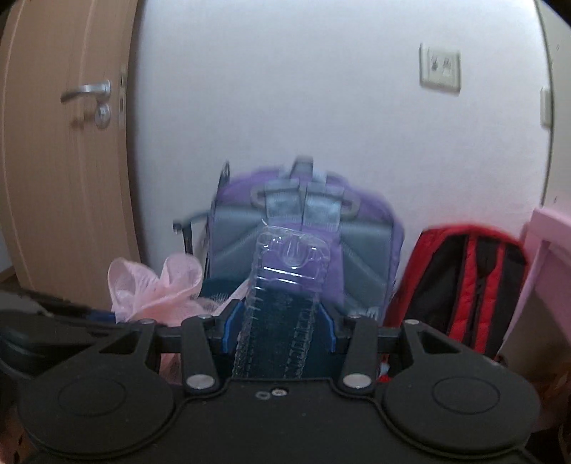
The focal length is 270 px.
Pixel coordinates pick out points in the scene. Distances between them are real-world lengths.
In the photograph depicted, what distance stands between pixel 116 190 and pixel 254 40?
1.573ft

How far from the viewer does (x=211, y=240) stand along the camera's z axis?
0.430 m

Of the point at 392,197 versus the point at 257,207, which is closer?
the point at 257,207

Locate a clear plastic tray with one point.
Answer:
(285,285)

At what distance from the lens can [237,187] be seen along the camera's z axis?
1.275 feet

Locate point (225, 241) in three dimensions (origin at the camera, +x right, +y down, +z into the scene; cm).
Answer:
(-9.0, -0.2, 41.9)

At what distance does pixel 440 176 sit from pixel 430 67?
0.219 meters

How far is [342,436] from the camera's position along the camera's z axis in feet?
0.132

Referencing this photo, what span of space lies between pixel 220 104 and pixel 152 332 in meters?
0.561

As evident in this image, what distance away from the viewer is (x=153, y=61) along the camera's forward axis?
20.14 inches

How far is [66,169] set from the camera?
54.3 cm

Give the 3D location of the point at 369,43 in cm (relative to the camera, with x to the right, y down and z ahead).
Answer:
(16.8, -38.4, 38.5)

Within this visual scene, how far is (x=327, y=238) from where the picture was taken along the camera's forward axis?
1.146 feet

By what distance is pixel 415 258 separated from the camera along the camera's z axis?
1.542 feet

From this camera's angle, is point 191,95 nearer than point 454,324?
No

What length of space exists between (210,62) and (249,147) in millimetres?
231

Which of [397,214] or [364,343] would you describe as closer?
[364,343]

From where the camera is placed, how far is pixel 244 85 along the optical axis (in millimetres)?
489
